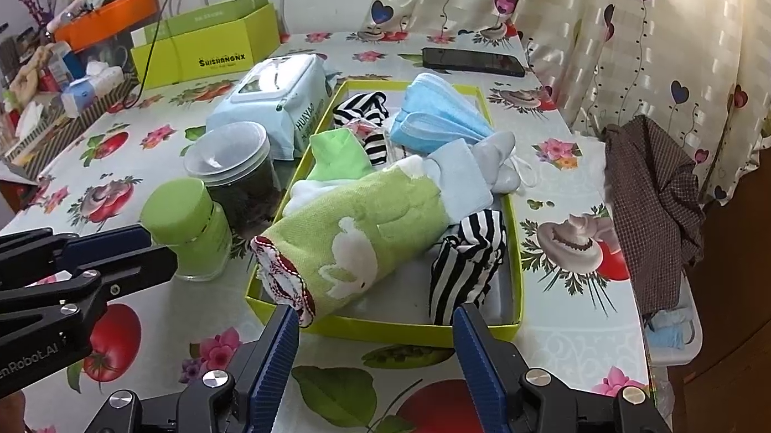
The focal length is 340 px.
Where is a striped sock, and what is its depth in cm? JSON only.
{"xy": [471, 261], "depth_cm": 18.0}
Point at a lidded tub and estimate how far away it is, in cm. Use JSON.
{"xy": [236, 170], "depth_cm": 22.1}
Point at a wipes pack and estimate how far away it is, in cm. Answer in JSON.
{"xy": [278, 98], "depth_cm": 28.7}
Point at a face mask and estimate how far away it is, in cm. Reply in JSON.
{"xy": [435, 120], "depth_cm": 22.1}
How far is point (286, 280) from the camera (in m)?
0.156
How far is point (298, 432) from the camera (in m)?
0.155
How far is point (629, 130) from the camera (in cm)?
49.4
